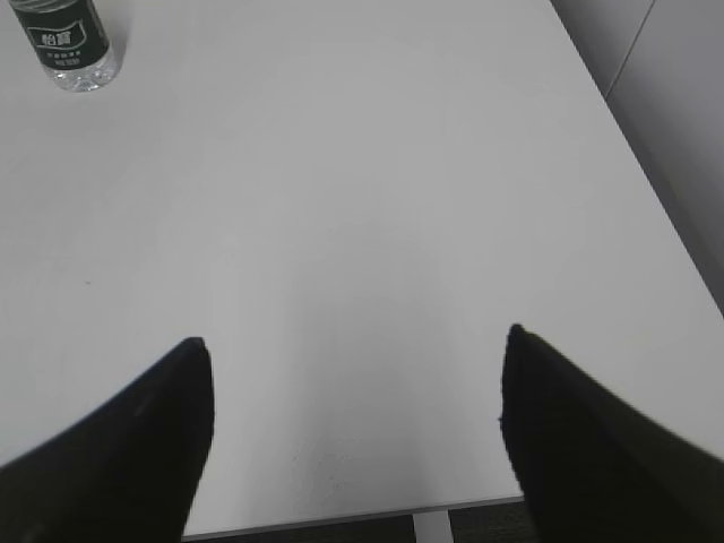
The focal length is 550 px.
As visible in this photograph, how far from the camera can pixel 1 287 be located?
1.243 ft

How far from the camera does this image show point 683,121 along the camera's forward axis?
1.607ft

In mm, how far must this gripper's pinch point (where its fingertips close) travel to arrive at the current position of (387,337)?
252

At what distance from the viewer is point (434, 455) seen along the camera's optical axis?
329mm

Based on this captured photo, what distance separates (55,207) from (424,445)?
1.046ft

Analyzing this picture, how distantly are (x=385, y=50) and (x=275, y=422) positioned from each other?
0.382 m

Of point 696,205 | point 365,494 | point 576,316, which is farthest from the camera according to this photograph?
point 696,205

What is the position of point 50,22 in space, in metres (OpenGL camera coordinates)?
(-0.246, 0.179, -0.438)

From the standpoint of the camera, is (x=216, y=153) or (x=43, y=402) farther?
(x=216, y=153)

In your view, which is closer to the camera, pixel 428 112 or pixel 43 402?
pixel 43 402

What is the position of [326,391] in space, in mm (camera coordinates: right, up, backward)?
(-24, -88, -347)

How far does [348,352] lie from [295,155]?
184 mm

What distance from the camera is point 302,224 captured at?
0.423 metres

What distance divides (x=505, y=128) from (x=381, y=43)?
16.1cm

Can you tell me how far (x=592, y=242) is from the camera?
425mm

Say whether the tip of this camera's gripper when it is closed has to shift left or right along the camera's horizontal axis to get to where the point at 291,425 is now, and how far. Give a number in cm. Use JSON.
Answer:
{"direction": "left", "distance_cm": 4.3}

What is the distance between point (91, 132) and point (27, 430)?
25.0 centimetres

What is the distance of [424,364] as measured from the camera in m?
0.361

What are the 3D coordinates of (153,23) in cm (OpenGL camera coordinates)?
(-21.2, 22.9, -56.2)

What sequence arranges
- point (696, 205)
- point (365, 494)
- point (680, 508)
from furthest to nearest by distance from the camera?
point (696, 205) → point (365, 494) → point (680, 508)

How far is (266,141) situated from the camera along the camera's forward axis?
0.472 m

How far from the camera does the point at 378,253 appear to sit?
0.410 m

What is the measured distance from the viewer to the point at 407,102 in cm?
51.1

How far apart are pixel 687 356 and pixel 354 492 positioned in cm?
23.8

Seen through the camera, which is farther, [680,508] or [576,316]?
[576,316]

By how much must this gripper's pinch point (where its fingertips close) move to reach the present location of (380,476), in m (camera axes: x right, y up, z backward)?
(0.010, -0.104, -0.199)

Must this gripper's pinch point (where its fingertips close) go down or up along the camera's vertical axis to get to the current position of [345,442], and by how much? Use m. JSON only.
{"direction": "down", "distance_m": 0.088}
